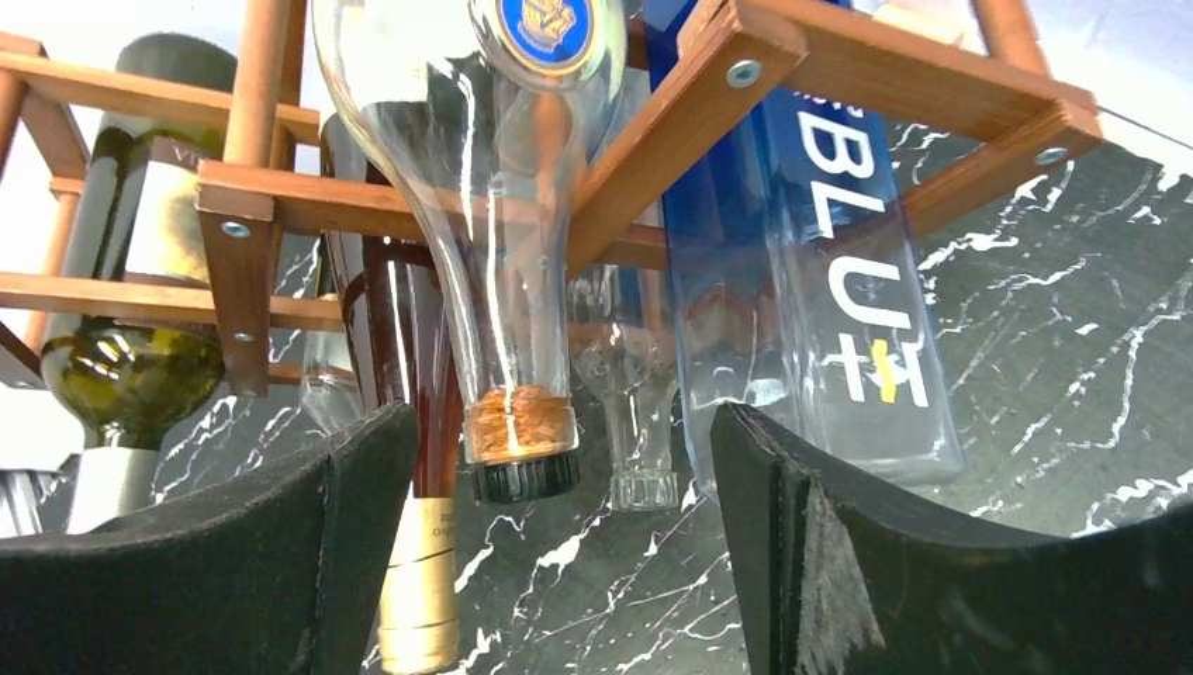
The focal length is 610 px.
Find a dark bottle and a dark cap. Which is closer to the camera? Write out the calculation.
Dark bottle: at (130, 371), depth: about 27.9 cm
Dark cap: at (545, 477), depth: about 15.1 cm
Comparison: 15.1 < 27.9
Answer: dark cap
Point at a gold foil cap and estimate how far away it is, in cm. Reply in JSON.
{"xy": [419, 619], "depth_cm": 22.2}
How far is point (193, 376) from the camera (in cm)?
29.4
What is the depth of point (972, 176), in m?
0.184
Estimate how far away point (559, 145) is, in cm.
16.3
